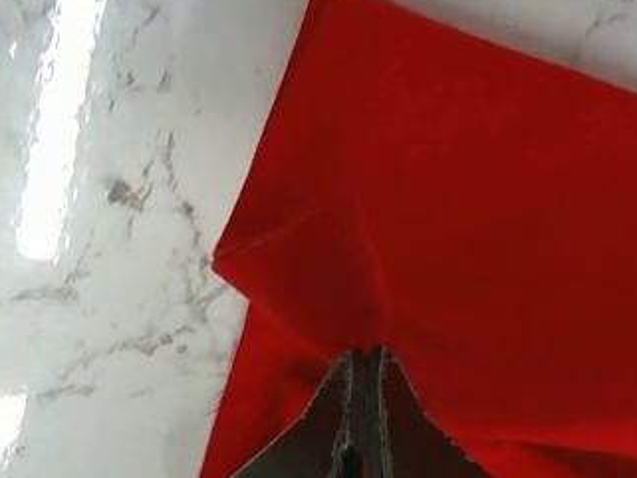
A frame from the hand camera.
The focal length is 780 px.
**What distance separates point [282, 225] from the camera in meters?**
0.209

**Need depth of point [362, 135] from the camera. (Unit: meters)**
0.201

**Tell me the distance between the camera and point [431, 151]. (Unit: meters)**
0.203

**How far is point [455, 278] from me, looking through this camera in meters?**
0.218

**Estimate the camera's range to point [306, 18]. (Unit: meters)**
0.188

**Quick check: how far is point [282, 225] from point [306, 18] in meters?**
0.054

**How far off is point [382, 112] from whoever took this picture in meters?**
0.199

**How far is point [332, 74] from me, looking through this camera in meters?**
0.194

